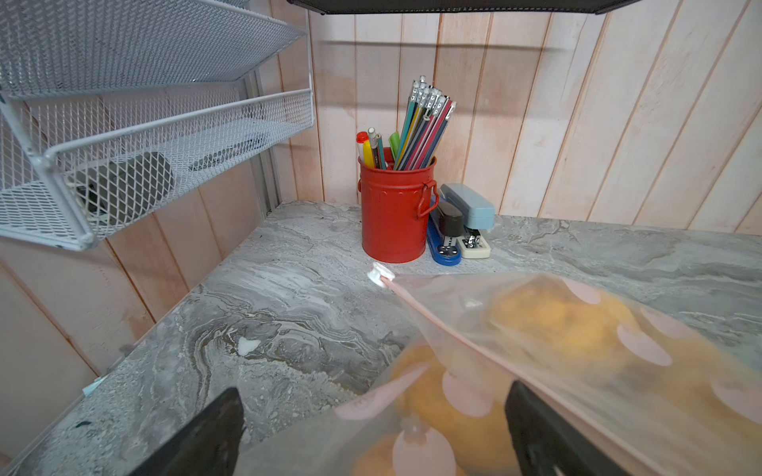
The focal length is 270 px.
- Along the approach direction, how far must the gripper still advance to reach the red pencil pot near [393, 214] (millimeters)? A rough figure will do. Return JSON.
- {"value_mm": 228}
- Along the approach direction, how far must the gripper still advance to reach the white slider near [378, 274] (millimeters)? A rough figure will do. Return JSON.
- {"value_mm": 211}
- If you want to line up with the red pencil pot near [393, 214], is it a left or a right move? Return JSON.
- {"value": "right"}
